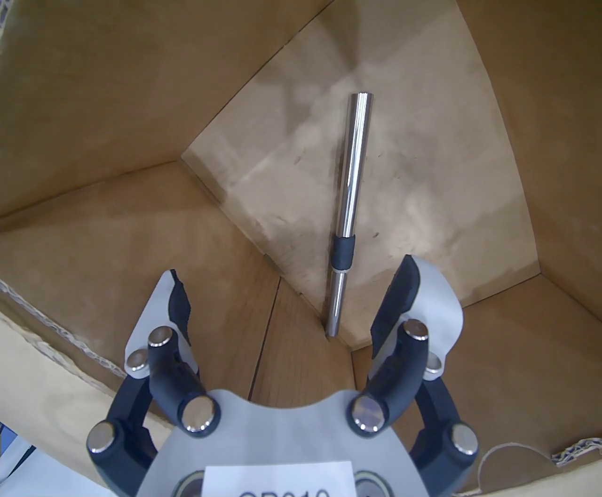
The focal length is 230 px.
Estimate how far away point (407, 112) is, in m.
0.16
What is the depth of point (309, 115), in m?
0.17
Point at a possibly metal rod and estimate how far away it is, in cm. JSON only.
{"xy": [360, 102], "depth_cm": 15.3}
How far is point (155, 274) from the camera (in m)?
0.13
